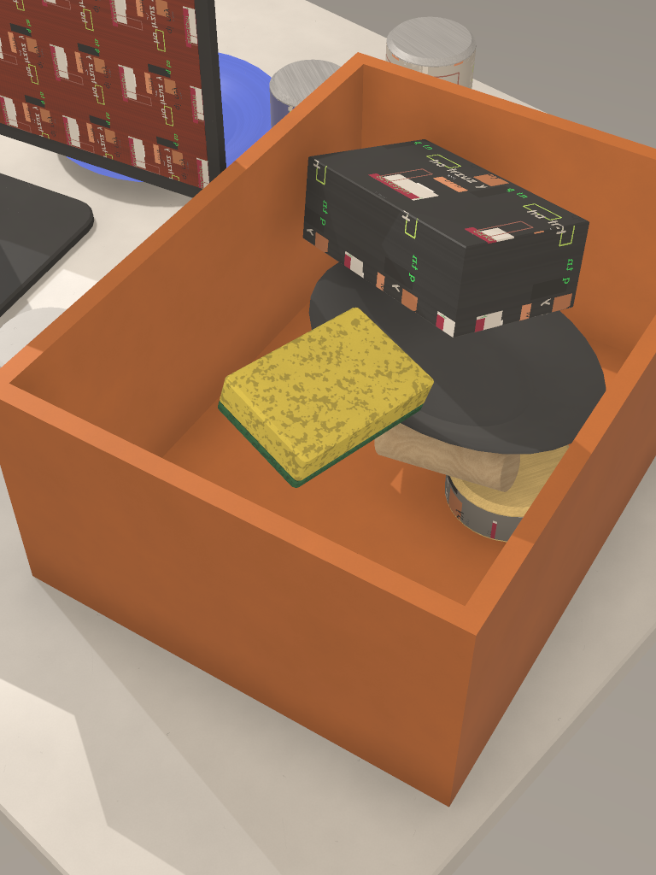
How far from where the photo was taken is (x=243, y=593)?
0.66 metres

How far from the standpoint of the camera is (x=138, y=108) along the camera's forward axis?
81.9 cm

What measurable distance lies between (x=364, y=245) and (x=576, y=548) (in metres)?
0.25

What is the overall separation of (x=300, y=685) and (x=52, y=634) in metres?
0.17

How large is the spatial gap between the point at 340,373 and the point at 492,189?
0.626 ft

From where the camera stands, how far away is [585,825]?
4.744 feet

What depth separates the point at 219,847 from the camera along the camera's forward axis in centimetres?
67.8

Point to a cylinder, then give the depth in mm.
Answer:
[448,458], 787 mm

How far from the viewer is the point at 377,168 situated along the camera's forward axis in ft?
2.77

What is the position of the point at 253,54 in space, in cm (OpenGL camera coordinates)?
(-7.3, 37.3, -122.2)

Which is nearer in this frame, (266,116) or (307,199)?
(307,199)

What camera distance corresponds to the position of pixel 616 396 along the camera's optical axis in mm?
671

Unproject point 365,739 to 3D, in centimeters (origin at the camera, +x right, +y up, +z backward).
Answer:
(2.1, -16.7, -69.6)

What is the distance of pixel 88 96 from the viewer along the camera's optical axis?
0.83 m

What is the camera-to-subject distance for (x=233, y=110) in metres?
1.15

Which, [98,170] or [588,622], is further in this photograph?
[98,170]

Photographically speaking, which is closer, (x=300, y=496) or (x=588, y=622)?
(x=588, y=622)

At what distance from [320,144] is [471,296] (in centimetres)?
19.6

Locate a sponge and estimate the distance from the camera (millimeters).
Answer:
[324, 396], 712 millimeters
